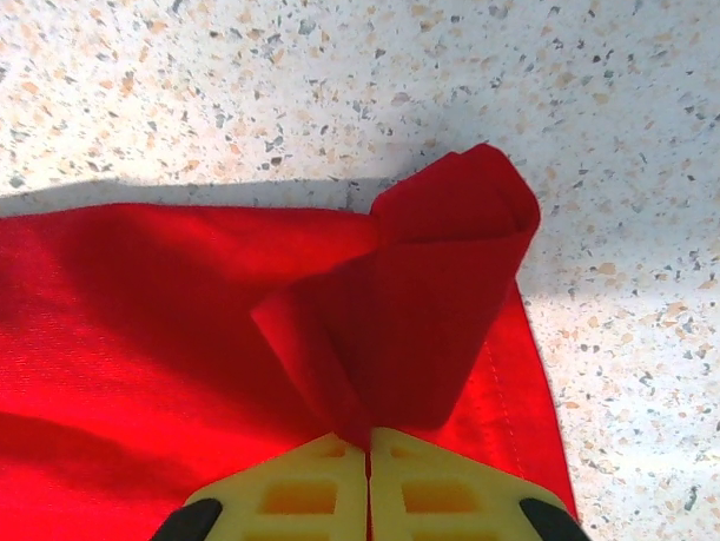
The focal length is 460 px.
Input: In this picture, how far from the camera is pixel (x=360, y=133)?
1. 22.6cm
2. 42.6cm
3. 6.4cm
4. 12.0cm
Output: 4. 12.0cm
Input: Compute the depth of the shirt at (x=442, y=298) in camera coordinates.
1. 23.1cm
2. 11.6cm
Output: 2. 11.6cm
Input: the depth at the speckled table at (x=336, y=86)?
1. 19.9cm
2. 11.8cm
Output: 2. 11.8cm
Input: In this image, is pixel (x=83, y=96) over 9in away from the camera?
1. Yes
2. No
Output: 2. No
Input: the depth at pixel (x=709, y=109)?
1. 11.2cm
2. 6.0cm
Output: 1. 11.2cm
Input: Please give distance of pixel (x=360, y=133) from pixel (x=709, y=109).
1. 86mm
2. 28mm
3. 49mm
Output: 1. 86mm
